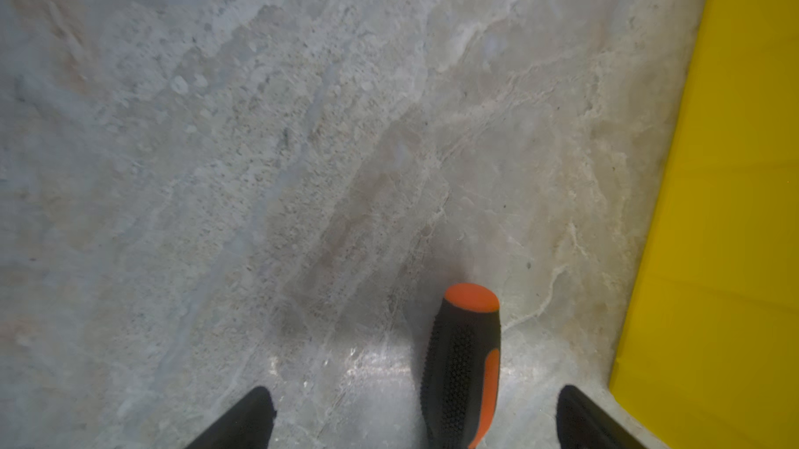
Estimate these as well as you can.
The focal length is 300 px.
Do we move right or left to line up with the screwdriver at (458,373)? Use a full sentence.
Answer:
In this image, the screwdriver at (458,373) sits on the gripper's right.
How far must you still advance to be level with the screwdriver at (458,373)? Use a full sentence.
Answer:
Along the tool axis, the screwdriver at (458,373) sits beyond the tool tip by 18 millimetres.
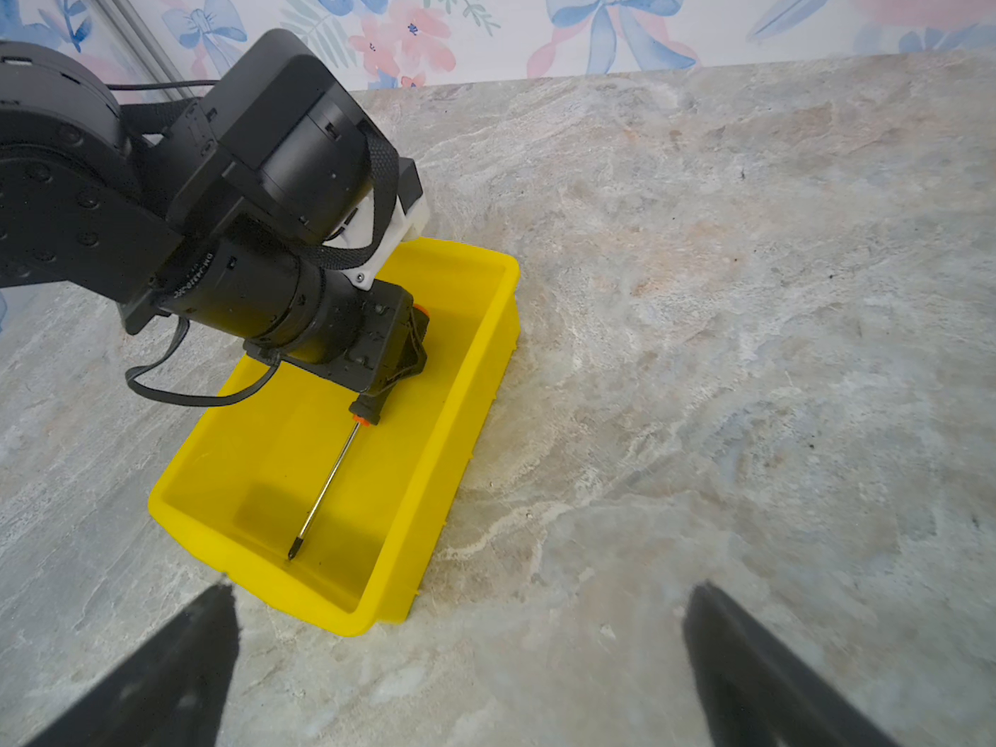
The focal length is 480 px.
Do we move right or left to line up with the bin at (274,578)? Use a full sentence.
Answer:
In this image, the bin at (274,578) sits on the gripper's left.
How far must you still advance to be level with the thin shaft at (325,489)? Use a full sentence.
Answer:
Along the tool axis, the thin shaft at (325,489) sits beyond the tool tip by 212 millimetres.
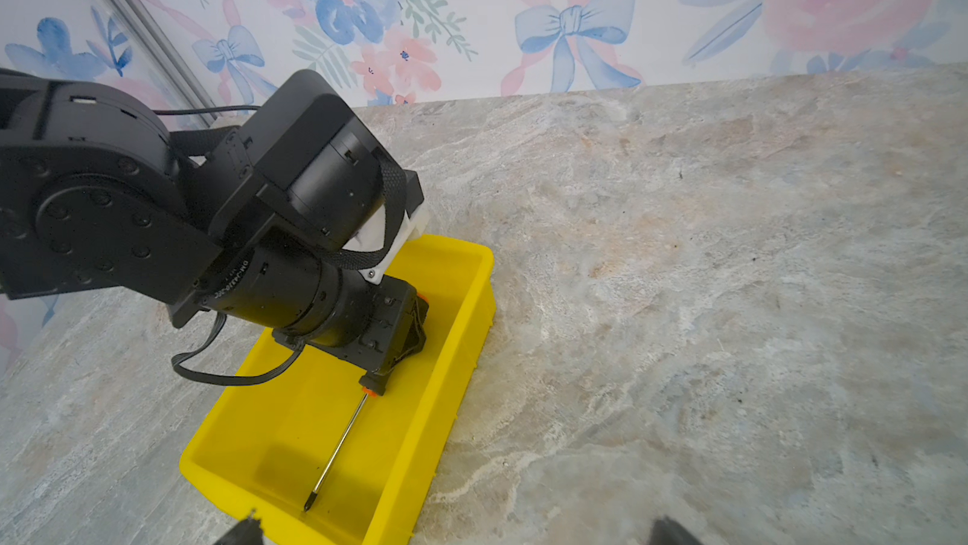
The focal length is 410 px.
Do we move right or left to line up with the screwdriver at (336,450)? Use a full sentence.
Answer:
In this image, the screwdriver at (336,450) sits on the gripper's left.
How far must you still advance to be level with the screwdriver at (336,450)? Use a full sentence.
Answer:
Along the tool axis, the screwdriver at (336,450) sits beyond the tool tip by 204 millimetres.
